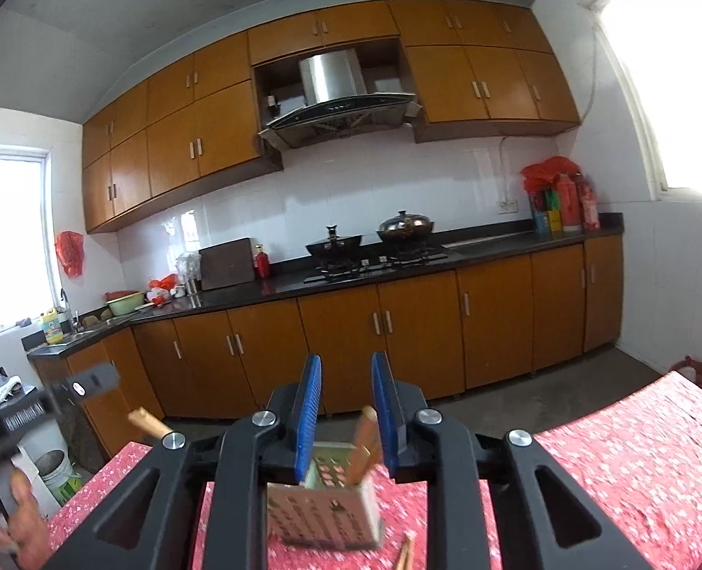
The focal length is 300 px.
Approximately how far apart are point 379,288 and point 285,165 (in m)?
1.100

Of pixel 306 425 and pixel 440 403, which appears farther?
pixel 440 403

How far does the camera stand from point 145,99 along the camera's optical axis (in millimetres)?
1427

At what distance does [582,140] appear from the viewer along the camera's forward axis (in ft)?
4.451

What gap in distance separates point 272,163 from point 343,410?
1.491 metres

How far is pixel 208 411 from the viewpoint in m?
1.581

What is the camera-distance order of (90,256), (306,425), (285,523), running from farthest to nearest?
(90,256) → (285,523) → (306,425)

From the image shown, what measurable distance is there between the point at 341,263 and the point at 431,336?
60.6cm

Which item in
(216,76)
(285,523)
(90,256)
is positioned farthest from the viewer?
(90,256)

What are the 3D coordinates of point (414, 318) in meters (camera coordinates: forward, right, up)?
(1.388, 0.298, -0.158)

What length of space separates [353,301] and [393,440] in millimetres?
1316

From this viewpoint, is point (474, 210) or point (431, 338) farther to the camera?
point (474, 210)

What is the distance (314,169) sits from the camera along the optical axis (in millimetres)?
1841

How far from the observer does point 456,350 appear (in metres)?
1.411

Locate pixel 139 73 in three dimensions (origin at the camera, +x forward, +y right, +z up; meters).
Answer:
(1.419, -1.623, 1.648)

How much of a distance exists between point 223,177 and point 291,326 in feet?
3.344

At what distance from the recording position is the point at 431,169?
70.48 inches

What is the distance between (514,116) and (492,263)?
0.925 m

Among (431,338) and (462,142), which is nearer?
(431,338)

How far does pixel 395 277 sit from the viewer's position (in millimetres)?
1358

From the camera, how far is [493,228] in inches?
71.19

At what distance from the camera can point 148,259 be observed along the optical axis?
2.037 meters

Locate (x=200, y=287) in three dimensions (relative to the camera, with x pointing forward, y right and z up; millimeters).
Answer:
(1953, -1073, -18)
